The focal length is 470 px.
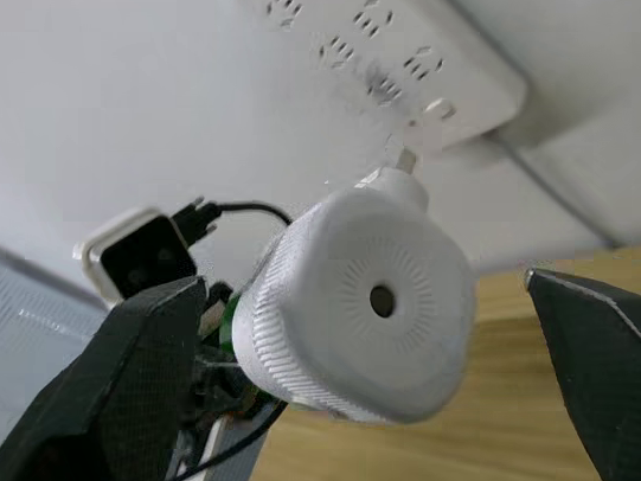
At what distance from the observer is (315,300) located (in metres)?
0.103

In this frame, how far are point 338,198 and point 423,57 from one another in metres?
0.197

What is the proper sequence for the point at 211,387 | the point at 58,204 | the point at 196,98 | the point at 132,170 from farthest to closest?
the point at 58,204 → the point at 132,170 → the point at 196,98 → the point at 211,387

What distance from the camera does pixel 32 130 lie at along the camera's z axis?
599 millimetres

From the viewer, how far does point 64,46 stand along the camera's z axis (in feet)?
1.413

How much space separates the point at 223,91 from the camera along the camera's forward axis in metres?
0.405

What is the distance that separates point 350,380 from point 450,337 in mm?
30

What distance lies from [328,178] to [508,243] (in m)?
0.187

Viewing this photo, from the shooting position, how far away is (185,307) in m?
0.089

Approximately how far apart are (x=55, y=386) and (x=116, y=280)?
0.521 ft

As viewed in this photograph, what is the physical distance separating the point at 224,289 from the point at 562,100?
0.795 feet

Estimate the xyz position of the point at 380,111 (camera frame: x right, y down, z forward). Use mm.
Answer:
(43, -89, 322)

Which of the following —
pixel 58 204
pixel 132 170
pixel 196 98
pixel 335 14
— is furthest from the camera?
pixel 58 204

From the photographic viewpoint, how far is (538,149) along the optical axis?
1.093 ft

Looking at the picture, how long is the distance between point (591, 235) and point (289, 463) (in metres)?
0.428

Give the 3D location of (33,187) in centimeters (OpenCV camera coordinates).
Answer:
(-47.6, -8.7, 76.8)

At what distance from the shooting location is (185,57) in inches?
15.14

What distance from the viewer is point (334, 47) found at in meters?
0.289

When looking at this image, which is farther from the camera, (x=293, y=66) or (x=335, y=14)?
(x=293, y=66)

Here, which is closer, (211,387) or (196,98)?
(211,387)

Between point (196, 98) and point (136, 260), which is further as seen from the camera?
point (196, 98)

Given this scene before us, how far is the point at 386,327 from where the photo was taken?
0.109 m

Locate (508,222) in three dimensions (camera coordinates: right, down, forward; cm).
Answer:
(17.2, -1.6, 41.6)
